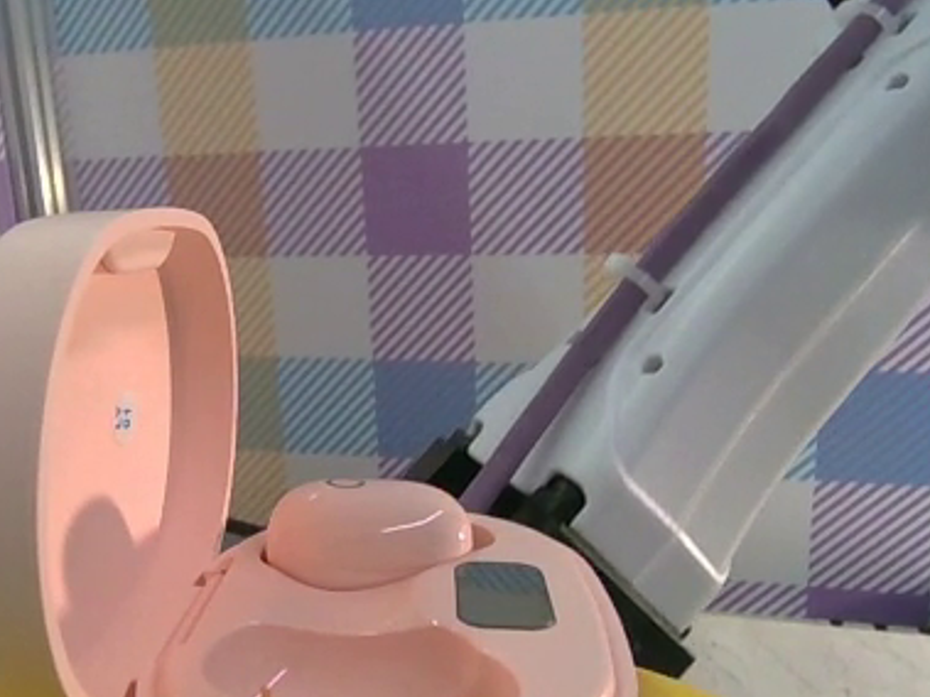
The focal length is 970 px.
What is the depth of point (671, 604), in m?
0.219
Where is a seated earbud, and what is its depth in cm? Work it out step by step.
Pixel: (339, 536)
Edges: (266, 536), (469, 536)
Apparent span = 469 - 266 = 203 px
Actual span ≈ 1.9 cm
Distance = focal length * actual span / apparent span = 970 * 1.9 / 203 = 9.1 cm
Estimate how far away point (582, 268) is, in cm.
74.9
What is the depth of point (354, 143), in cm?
77.6
